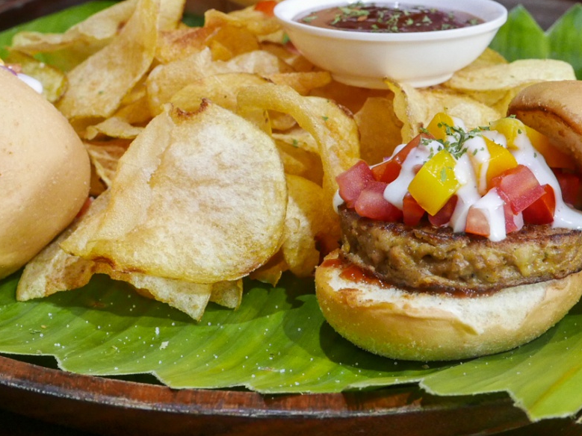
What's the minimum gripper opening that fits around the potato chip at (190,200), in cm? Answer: around 5.0 cm
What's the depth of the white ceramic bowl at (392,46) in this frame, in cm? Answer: around 38.9 cm
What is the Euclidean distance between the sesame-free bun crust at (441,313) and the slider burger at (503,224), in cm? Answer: around 2.8 cm
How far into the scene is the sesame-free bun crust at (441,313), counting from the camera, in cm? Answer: around 30.4 cm
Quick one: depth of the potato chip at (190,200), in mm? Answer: around 345 mm
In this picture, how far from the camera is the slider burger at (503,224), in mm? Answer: around 311 mm
